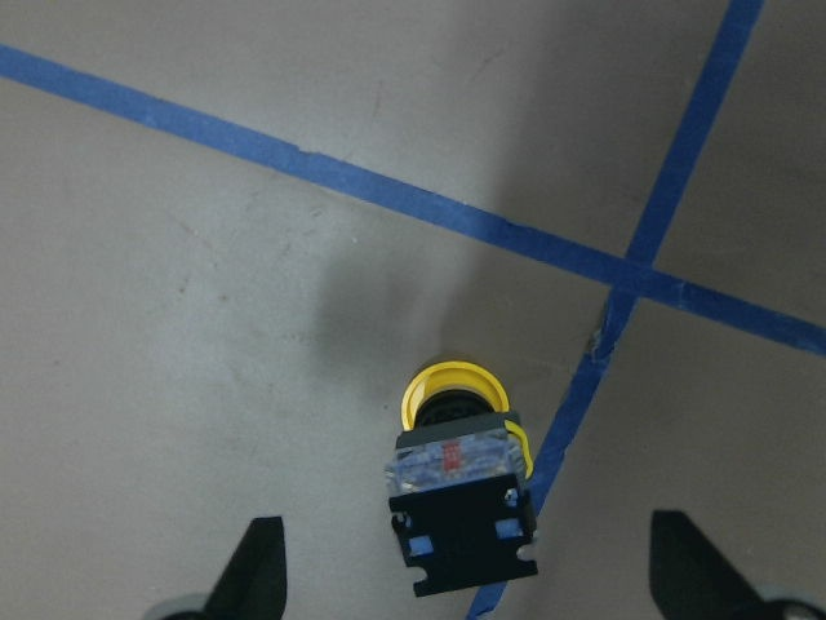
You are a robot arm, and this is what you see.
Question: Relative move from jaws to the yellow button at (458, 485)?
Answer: 0.2 centimetres to the left, 1.7 centimetres up, 1.3 centimetres back

